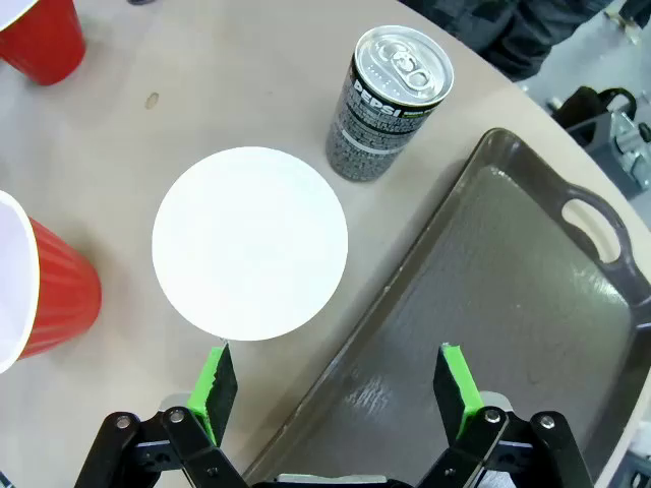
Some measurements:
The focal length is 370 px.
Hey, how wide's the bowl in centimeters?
11.3

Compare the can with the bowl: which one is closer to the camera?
can

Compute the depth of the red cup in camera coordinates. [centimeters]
13.7

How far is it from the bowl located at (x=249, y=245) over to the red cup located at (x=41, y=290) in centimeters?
12.0

